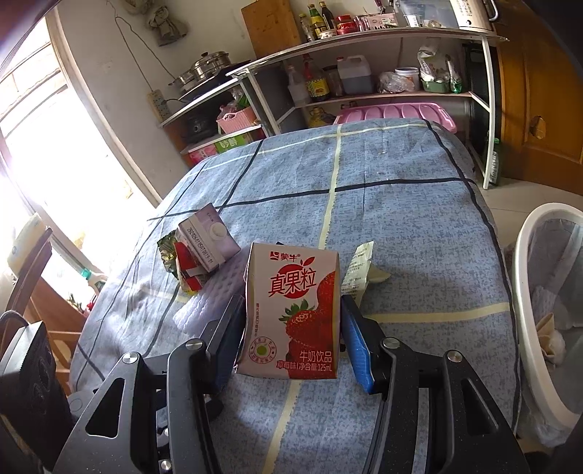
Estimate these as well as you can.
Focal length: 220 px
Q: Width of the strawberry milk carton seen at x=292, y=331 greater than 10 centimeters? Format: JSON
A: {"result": false}
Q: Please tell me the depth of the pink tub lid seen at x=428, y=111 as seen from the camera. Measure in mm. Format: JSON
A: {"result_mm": 742}
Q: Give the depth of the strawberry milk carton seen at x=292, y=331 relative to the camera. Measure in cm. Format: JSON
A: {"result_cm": 10.3}
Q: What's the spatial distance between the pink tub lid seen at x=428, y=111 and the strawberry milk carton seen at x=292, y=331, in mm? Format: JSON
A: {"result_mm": 1110}
